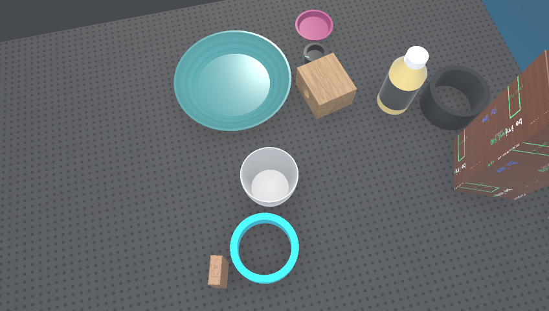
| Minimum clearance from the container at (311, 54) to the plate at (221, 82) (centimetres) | 3.2 centimetres |
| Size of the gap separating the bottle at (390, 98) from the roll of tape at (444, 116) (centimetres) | 1.8 centimetres |
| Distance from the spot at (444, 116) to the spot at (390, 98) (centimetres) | 8.8 centimetres |
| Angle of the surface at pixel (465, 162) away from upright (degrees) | 0 deg |
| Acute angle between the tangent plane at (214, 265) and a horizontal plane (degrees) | 0 deg |
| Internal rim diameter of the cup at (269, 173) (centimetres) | 7.8 centimetres |
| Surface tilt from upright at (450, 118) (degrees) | 0 deg |
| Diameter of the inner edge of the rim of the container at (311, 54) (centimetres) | 3.1 centimetres |
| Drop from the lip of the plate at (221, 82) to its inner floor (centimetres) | 1.8 centimetres |
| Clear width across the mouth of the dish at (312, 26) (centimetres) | 6.1 centimetres |
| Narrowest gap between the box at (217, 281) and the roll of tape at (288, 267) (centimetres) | 0.7 centimetres |
